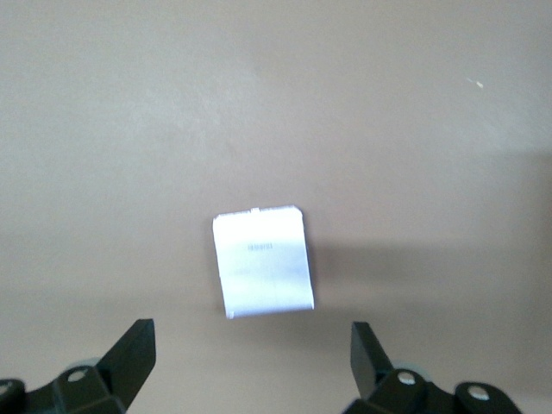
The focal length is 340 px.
Determine whether the lilac phone at pixel <262, 261> is located at a distance greater than 47 centimetres from the camera. Answer yes or no.
no
Determine whether the spot at pixel <128, 32> is located at a distance greater than 15 centimetres from the camera. Answer yes or no.
yes
Determine whether the spot at pixel <530, 198> is located at a distance greater than 56 centimetres from the camera. Answer yes or no.
no
